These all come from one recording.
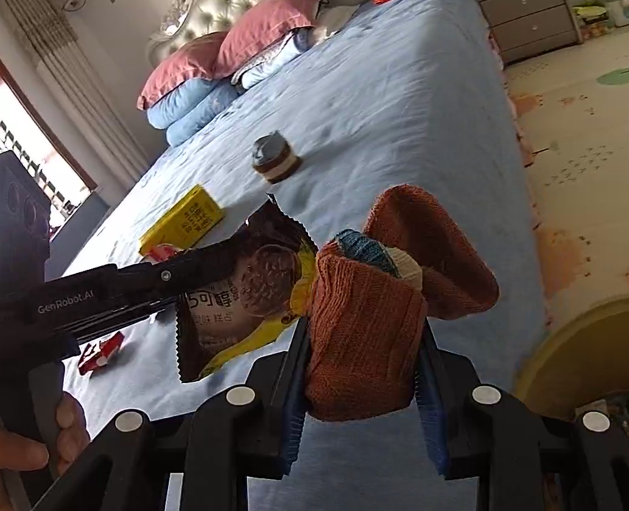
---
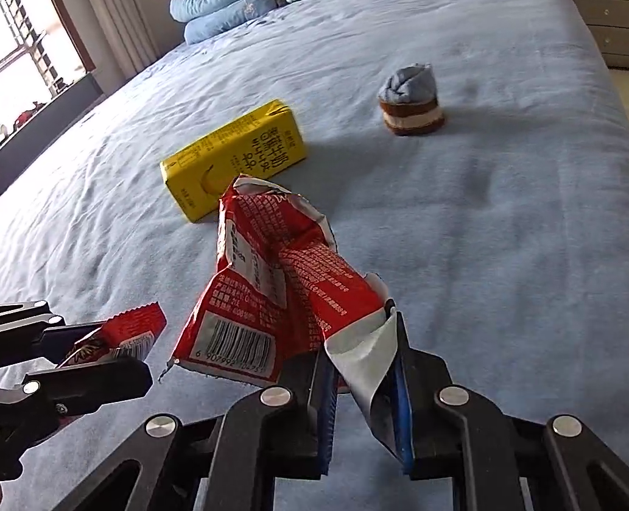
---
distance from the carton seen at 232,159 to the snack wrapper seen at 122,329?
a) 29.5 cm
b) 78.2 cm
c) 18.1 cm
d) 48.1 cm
c)
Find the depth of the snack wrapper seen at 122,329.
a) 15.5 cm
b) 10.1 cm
a)
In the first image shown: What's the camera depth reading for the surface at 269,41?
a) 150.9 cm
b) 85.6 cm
a)
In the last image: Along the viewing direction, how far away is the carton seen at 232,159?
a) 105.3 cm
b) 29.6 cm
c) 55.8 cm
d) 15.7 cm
b)
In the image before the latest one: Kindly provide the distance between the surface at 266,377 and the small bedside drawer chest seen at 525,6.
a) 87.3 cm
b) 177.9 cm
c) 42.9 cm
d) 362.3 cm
b)
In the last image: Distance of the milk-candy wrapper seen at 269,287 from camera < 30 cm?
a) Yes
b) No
a)
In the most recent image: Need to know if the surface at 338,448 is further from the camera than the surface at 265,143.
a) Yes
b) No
b)
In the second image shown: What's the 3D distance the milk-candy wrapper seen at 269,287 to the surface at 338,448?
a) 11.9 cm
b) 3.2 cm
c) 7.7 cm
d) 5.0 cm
c)
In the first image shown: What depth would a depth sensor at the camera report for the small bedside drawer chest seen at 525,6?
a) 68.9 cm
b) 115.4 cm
b)
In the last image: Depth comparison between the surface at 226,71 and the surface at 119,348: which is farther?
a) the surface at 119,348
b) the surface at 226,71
b)
